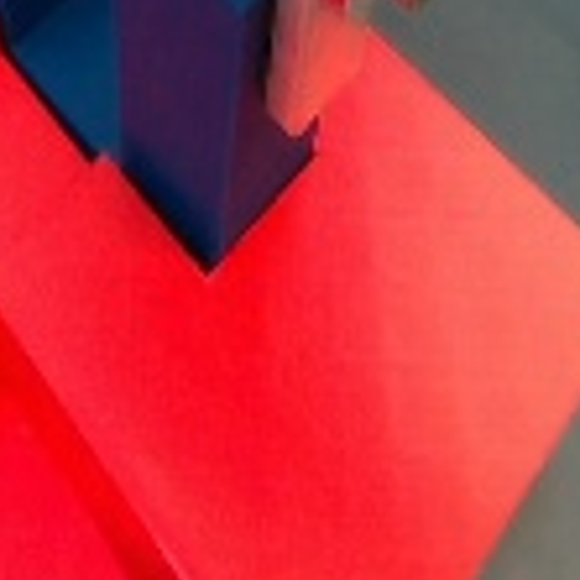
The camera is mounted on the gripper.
From the camera's point of view, is the spot at pixel (x=566, y=451) or the spot at pixel (x=232, y=60) farther away? The spot at pixel (x=566, y=451)
What distance is the spot at pixel (x=33, y=368) from the camera at in cm? 15.7 centimeters
Range to the spot at pixel (x=133, y=195) in cm? 17.0 centimeters
How far is the spot at pixel (x=91, y=566) from where the picture was taken in cm? 18.3 centimeters
Work out how far the spot at pixel (x=404, y=420) is from the camera's viewpoint. Measure in cm. 15.9 centimeters
